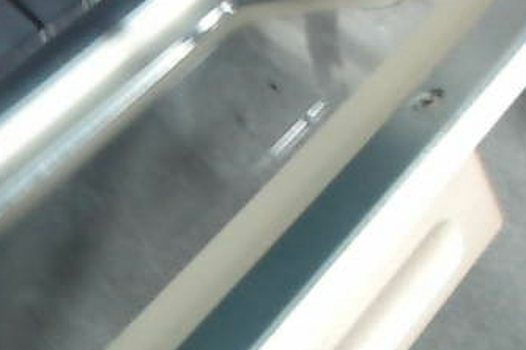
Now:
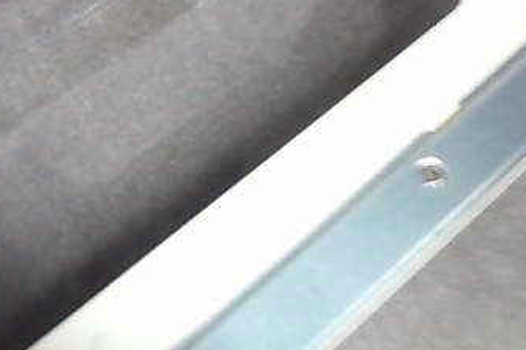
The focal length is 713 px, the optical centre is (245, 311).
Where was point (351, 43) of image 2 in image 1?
hidden
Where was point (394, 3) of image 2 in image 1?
hidden
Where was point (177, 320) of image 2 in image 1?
out of view
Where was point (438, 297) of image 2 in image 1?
out of view
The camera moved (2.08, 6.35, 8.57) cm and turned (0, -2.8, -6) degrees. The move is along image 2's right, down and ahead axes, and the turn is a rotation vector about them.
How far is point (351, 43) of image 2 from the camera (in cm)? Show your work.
Same point in image 1: hidden, so can't triangulate
Depth by eye ≈ 22.2 cm
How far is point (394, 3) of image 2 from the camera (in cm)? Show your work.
Same point in image 1: hidden, so can't triangulate
Depth by eye ≈ 22.9 cm
